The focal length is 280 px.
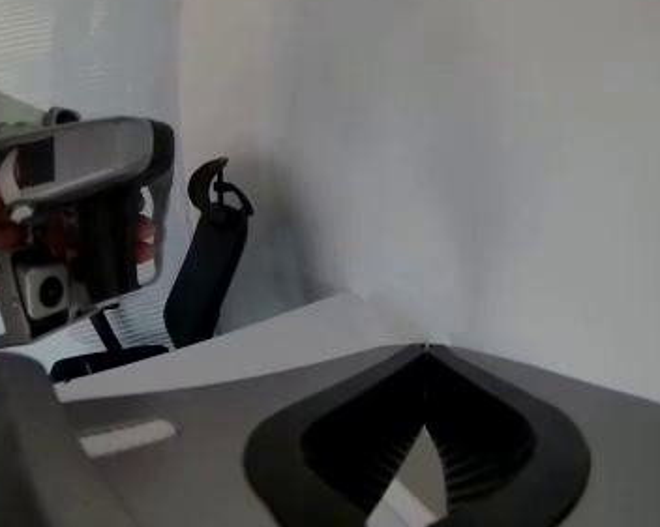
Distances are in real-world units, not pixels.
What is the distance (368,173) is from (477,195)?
0.23m

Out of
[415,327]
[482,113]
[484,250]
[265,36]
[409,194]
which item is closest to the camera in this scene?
[482,113]

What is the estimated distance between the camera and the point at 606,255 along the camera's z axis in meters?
0.19

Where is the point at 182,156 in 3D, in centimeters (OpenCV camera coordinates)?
(-60.5, -39.2, 108.8)

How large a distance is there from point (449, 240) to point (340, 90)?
0.37m

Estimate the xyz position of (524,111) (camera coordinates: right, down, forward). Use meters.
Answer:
(0.196, -0.158, 0.217)

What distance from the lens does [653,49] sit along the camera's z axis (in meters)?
0.08

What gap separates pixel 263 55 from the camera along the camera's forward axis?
82.7 cm

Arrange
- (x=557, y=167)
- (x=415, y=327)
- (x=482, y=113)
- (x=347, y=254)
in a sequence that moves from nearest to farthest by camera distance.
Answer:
(x=557, y=167)
(x=482, y=113)
(x=415, y=327)
(x=347, y=254)

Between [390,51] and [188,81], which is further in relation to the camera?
[188,81]

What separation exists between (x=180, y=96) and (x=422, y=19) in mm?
1055

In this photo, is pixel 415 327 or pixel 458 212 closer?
pixel 458 212

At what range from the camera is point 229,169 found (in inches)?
44.82

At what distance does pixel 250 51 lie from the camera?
0.95 meters

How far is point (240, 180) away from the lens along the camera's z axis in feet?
3.81

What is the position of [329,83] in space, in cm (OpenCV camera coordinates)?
(-2.2, -37.1, 52.9)

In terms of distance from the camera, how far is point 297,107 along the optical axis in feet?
2.23

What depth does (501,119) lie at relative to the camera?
244 mm

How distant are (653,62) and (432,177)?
0.985 feet

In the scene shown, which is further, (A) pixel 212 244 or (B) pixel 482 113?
(A) pixel 212 244

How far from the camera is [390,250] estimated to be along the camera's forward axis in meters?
0.50

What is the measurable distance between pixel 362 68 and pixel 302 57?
10.51 inches
